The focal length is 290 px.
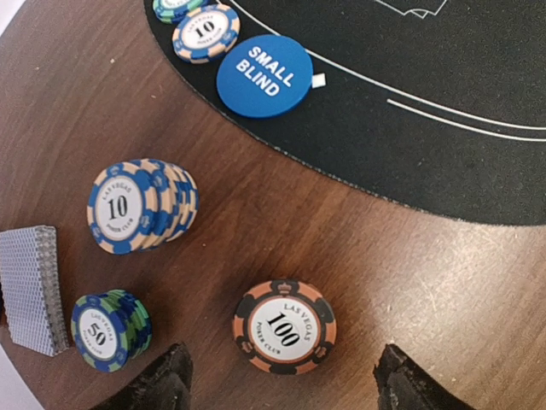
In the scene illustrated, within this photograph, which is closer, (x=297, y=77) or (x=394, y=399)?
(x=394, y=399)

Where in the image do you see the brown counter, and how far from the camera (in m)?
[426, 282], 0.118 m

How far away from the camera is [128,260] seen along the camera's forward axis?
5.58 inches

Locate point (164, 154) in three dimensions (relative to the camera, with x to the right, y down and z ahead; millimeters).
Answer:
(-62, -32, 142)

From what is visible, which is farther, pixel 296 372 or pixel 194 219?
pixel 194 219

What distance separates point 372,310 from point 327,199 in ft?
0.180

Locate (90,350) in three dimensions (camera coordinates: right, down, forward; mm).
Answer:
(-97, 69, 113)

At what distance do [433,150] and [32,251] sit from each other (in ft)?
0.780

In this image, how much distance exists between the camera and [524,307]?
10.8 centimetres

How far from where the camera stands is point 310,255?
0.127 meters

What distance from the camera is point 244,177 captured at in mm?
135

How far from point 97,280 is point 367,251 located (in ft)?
0.497

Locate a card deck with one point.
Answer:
[32,289]

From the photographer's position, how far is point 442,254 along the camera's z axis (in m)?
0.118

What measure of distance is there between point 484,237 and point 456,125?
56mm

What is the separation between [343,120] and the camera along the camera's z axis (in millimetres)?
126

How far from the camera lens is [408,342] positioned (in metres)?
0.118

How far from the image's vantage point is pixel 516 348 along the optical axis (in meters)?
0.107

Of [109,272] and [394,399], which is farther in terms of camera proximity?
[109,272]
